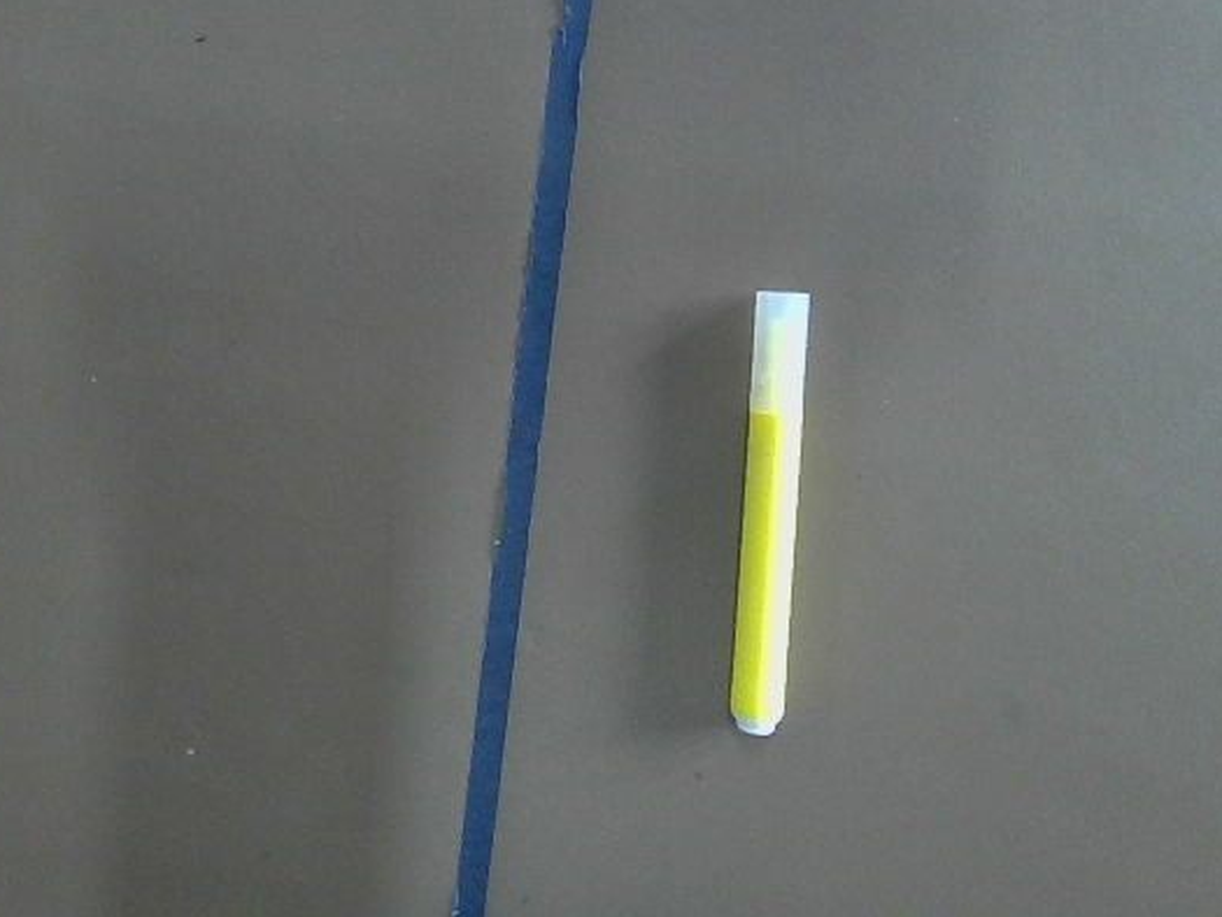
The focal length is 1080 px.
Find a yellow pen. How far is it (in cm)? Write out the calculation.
Pixel: (783, 313)
Edges: (755, 734), (783, 293)
Size in the image = sqrt((783 - 755)^2 + (734 - 293)^2) = 442 px
Actual size: about 13.2 cm
Depth = focal length * actual size / size in the image = 1080 * 13.2 / 442 = 32.3 cm
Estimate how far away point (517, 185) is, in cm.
32.0
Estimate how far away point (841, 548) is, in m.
0.33
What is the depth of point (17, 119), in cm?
32.1
